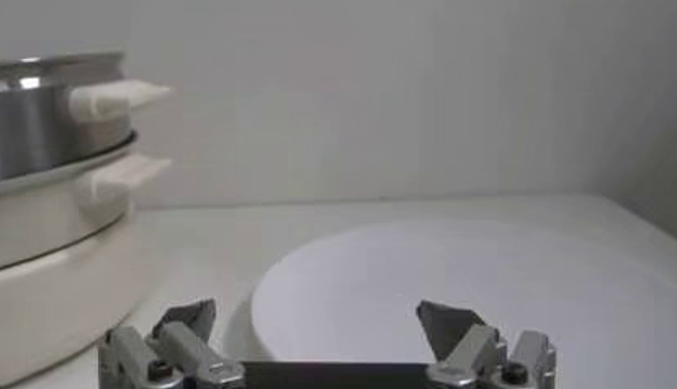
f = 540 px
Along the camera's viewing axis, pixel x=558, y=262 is 50.3 centimeters out.
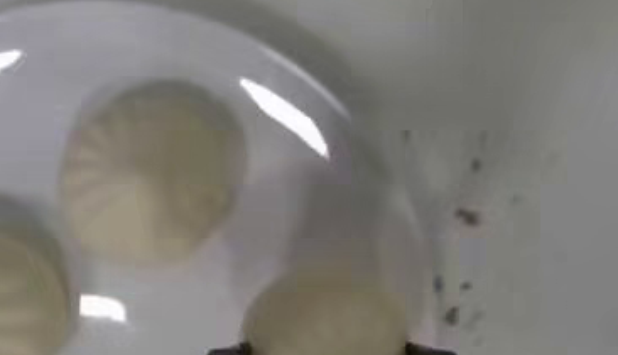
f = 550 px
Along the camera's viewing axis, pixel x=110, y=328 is 28.6 centimeters out.
